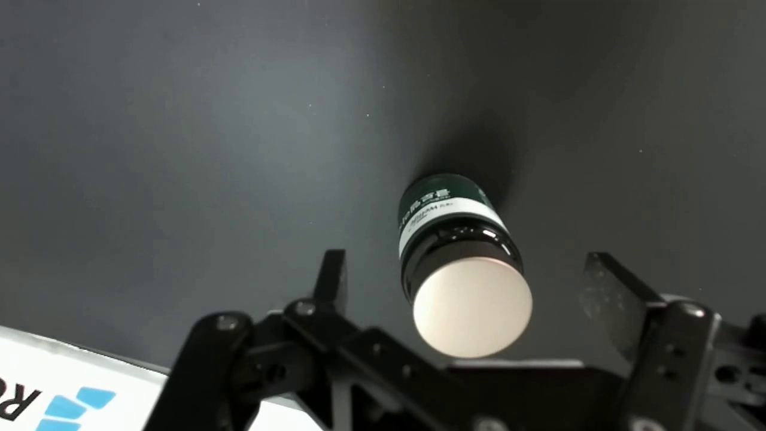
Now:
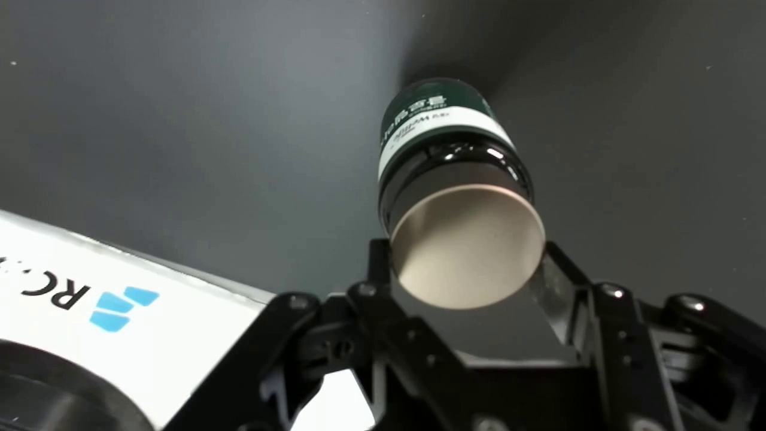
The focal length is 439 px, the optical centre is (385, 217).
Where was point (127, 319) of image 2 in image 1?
[77, 426]
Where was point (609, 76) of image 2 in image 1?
[551, 162]
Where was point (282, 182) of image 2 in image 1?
[240, 274]
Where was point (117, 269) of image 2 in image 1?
[72, 368]
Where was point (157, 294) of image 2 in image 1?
[113, 394]
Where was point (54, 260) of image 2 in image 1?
[7, 365]
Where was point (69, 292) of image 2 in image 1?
[17, 399]
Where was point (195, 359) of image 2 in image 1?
out of view
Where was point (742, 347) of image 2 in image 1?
on the gripper
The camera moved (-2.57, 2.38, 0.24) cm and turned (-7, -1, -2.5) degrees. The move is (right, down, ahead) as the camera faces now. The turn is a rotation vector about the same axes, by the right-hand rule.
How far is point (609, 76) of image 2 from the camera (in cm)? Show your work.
In image 1: (551, 162)
Lens distortion: small
Without the rotation = (551, 162) rotated by (7, 1, 2.5) degrees = (567, 114)
Parallax in x = 567 − 609 = -42 px
Pixels from centre = 567 − 385 = 182 px
Depth = (focal length × move right − pixels from centre × move ahead) ÷ parallax = (439 × (-2.57) − 182 × 0.24) ÷ (-42) = (-1128.23 − 43.68) ÷ (-42) = -1171.91 ÷ (-42) = 27.9 cm
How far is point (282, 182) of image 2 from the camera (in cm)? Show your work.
In image 1: (240, 274)
Lens distortion: small
Without the rotation = (240, 274) rotated by (7, 1, 2.5) degrees = (248, 214)
Parallax in x = 248 − 282 = -34 px
Pixels from centre = 248 − 385 = -137 px
Depth = (focal length × move right − pixels from centre × move ahead) ÷ parallax = (439 × (-2.57) − (-137) × 0.24) ÷ (-34) = (-1128.23 − (-32.88)) ÷ (-34) = -1095.35 ÷ (-34) = 32.2 cm
